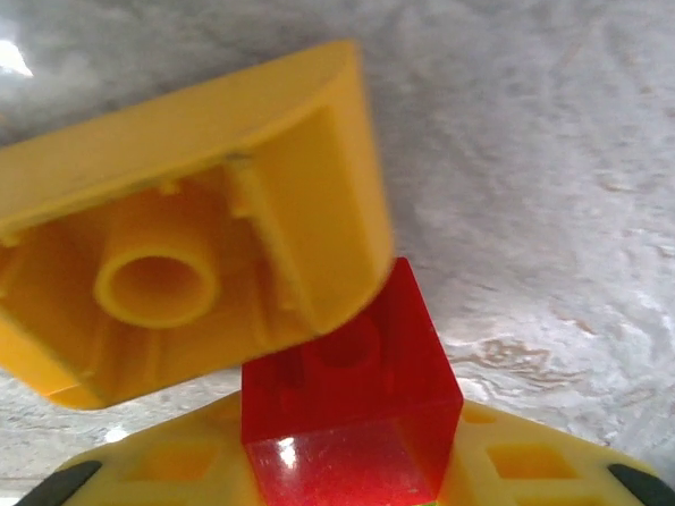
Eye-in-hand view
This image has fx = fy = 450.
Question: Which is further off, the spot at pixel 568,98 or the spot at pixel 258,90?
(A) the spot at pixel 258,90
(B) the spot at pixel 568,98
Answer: B

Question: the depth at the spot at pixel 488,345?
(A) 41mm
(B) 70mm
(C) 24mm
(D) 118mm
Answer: D

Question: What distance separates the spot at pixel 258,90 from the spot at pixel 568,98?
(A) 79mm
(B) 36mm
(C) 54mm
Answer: C

